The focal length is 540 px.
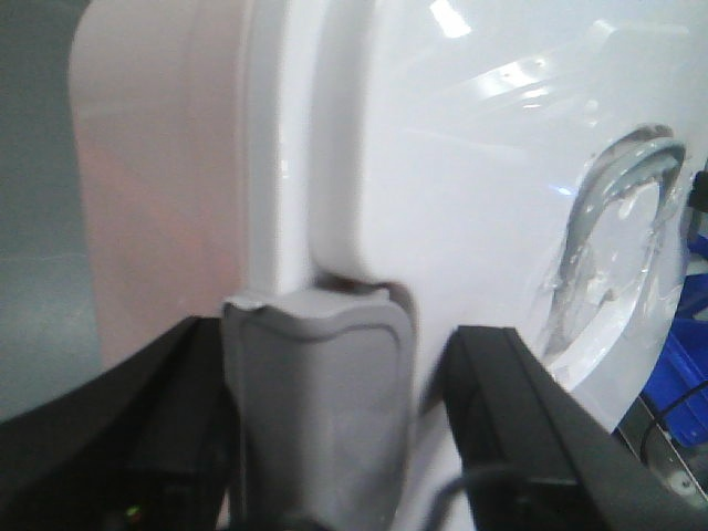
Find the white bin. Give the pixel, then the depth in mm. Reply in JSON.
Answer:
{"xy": [444, 166], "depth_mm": 99}

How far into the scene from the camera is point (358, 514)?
0.339 ft

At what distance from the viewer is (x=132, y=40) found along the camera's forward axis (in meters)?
0.105

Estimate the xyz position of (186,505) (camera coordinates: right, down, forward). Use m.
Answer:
(-0.021, 0.035, 0.073)

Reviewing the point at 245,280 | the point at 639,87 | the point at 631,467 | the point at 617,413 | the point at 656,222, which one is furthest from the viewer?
the point at 617,413

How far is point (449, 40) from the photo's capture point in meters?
0.088

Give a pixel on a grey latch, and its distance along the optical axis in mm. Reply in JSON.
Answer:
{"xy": [315, 399], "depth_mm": 87}

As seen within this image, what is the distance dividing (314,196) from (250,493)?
5.4 centimetres

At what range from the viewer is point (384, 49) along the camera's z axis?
8.1 cm

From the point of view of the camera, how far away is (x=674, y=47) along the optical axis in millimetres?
157

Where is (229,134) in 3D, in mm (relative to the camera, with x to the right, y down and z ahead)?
(-18, -17, 87)

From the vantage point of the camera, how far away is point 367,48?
0.079 m

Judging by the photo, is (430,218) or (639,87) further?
(639,87)

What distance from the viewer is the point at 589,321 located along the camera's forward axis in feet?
0.661

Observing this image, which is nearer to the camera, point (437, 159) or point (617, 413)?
point (437, 159)

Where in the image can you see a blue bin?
(693,332)

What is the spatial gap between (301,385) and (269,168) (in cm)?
3.4

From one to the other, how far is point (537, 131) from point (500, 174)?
0.046 feet

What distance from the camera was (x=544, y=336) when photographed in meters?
0.175
